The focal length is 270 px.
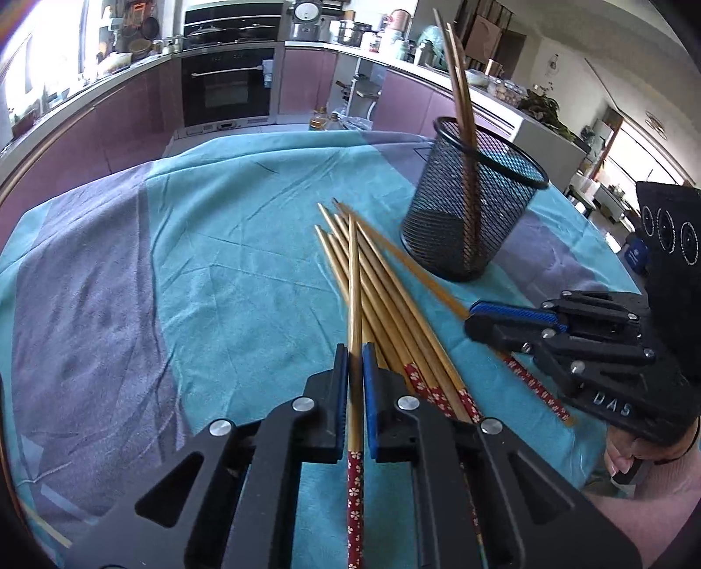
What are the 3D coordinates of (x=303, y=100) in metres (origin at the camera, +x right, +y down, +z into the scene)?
(-0.424, -1.599, 1.944)

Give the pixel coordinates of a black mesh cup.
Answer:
[473, 205]

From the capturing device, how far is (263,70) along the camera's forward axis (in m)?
1.576

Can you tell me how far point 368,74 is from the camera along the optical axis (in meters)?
1.293

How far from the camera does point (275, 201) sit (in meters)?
0.211

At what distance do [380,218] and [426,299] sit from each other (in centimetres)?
8.3

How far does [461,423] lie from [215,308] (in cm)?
13.8

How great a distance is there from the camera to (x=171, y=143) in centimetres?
161.3

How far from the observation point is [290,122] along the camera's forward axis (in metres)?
2.075

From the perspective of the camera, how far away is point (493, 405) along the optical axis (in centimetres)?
13.7

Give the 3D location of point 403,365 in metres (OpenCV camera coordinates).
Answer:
(0.027, 0.044, 0.140)

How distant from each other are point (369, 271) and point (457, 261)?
6.4 centimetres

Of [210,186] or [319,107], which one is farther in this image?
[319,107]

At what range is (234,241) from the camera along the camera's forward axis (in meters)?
0.177

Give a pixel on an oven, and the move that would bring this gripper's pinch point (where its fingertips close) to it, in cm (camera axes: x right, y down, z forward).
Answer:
[228,83], offset (-99.1, -163.0, 141.1)

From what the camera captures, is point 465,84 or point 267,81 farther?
point 267,81

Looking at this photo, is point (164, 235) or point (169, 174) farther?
point (169, 174)

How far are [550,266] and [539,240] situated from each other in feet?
0.145

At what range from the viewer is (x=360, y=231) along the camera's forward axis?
7.91 inches
